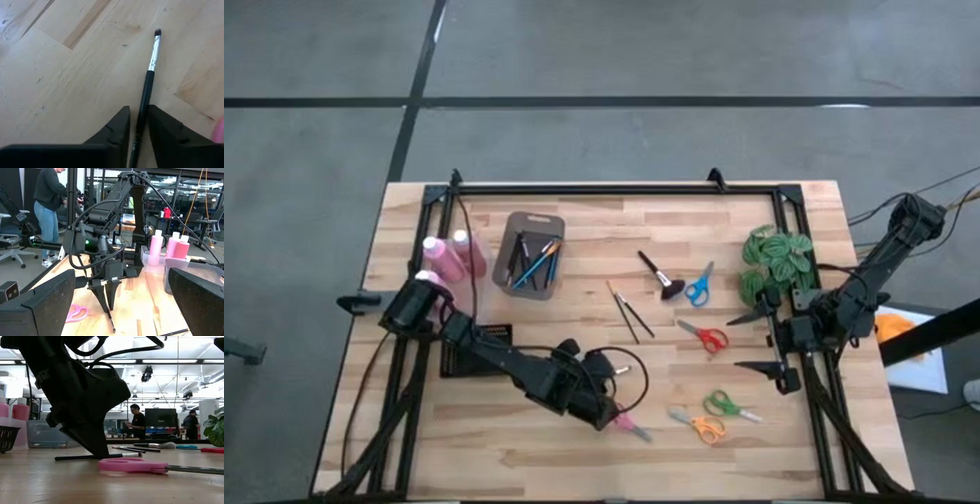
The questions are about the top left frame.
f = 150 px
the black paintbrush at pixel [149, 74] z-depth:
10 cm
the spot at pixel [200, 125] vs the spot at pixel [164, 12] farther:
the spot at pixel [164, 12]
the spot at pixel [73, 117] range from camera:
10 cm
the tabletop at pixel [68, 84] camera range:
11 cm
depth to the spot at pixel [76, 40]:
11 cm
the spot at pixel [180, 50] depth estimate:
10 cm
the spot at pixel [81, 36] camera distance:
12 cm
